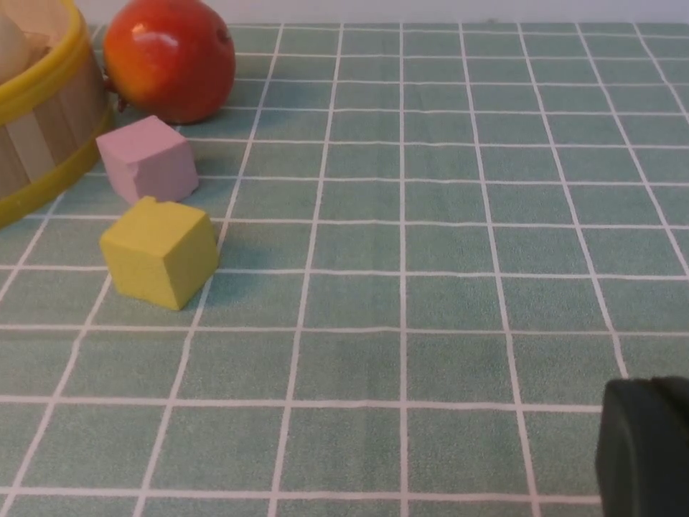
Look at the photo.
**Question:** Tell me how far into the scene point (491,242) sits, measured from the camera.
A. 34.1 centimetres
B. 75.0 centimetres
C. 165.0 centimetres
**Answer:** A.

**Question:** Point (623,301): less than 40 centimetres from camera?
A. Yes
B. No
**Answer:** A.

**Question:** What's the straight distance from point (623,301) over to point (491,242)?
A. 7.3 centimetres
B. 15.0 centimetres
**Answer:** A.

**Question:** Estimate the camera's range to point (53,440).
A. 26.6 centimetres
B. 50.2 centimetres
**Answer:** A.

